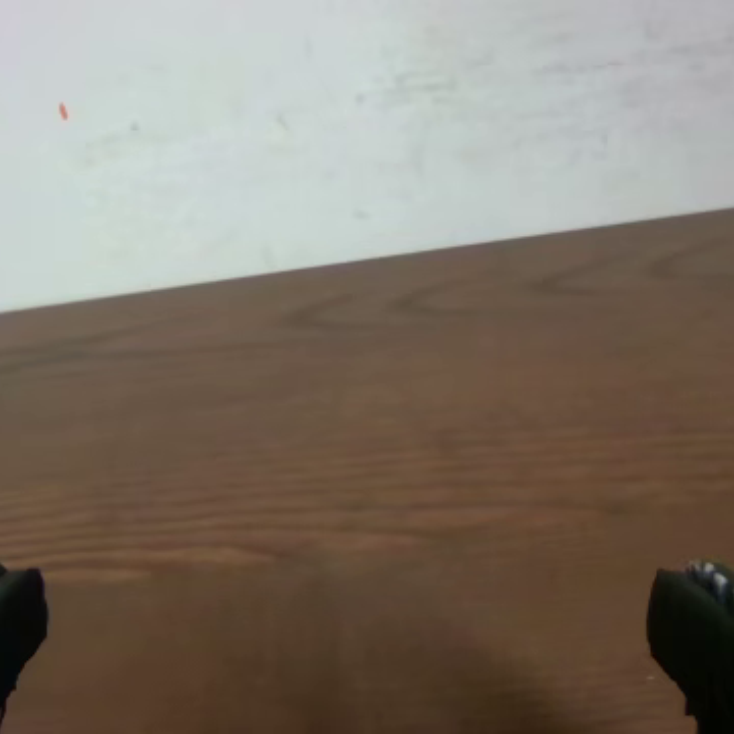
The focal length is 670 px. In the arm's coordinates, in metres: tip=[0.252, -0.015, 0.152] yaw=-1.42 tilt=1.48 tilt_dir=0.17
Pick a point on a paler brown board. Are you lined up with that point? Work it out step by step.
Paler brown board: at (349, 478)
Spot straight below the gripper: below the image
Offset right in the image ~ -0.022 m
Offset up in the image ~ 0.218 m
Image right, in the arm's axes = (cos(yaw), sin(yaw)) = (cos(-1.42), sin(-1.42)) = (0.150, -0.989)
Image up, in the arm's axes = (-sin(yaw), cos(yaw)) = (0.989, 0.150)
Move = offset right * image right + offset up * image up = -0.022 * (0.150, -0.989) + 0.218 * (0.989, 0.150) = (0.212, 0.054) m
New position = tip + move = (0.252, -0.015) + (0.212, 0.054) = (0.464, 0.039) m
Distance to move = sqrt(0.212**2 + 0.054**2) = 0.219 m
Lined up (within 0.02 m)? 0.219 >= 0.02, so no
